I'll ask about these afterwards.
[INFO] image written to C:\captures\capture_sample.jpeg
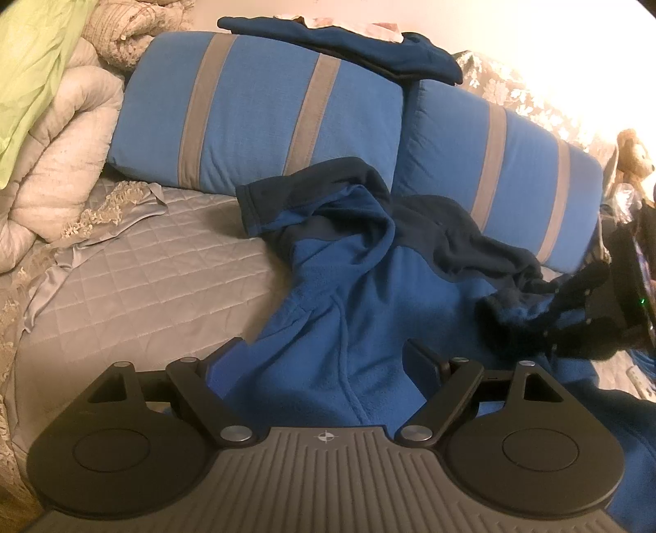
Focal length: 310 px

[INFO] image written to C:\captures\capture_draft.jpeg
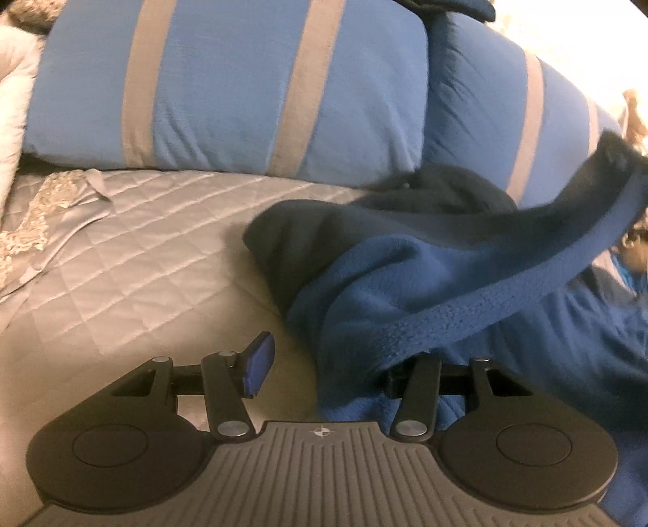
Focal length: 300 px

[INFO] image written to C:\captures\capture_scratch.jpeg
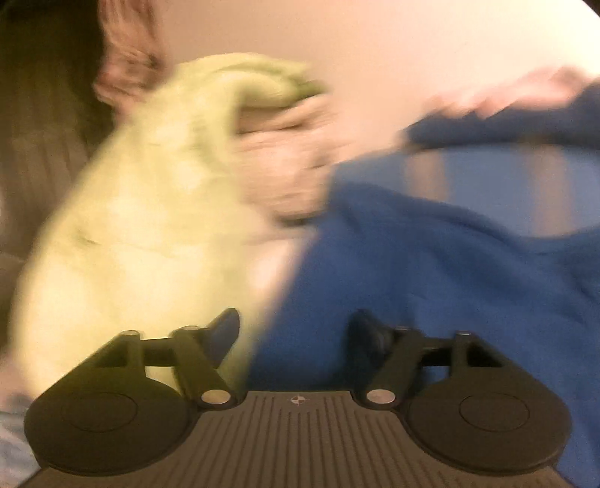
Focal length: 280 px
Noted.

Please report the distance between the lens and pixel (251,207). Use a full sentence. Along the camera's viewing axis, pixel (251,207) is 17.5 inches out.
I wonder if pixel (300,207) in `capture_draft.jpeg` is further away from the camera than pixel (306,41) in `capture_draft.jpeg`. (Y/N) N.
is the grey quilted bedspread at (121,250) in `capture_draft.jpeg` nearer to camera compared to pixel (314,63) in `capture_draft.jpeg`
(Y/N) Y.
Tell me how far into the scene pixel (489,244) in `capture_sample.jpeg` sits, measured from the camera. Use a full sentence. Pixel (489,244) in `capture_sample.jpeg` is at a depth of 19.2 inches.
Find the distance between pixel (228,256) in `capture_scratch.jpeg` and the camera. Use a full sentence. The z-distance from the camera to pixel (228,256) in `capture_scratch.jpeg` is 10.6 inches.
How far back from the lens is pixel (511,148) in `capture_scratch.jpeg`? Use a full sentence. The distance from the camera to pixel (511,148) in `capture_scratch.jpeg` comes out to 12.4 inches.
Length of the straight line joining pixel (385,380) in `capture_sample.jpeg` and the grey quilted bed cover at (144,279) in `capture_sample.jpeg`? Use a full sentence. A straight line from pixel (385,380) in `capture_sample.jpeg` to the grey quilted bed cover at (144,279) in `capture_sample.jpeg` would be 12.1 inches long.
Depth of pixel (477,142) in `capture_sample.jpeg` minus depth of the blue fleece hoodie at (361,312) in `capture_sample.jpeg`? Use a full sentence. Pixel (477,142) in `capture_sample.jpeg` is farther from the camera than the blue fleece hoodie at (361,312) in `capture_sample.jpeg` by 7.6 inches.
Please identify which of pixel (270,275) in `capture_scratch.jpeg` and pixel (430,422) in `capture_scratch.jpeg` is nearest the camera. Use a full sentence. Checking pixel (270,275) in `capture_scratch.jpeg` against pixel (430,422) in `capture_scratch.jpeg`, the one with less depth is pixel (430,422) in `capture_scratch.jpeg`.
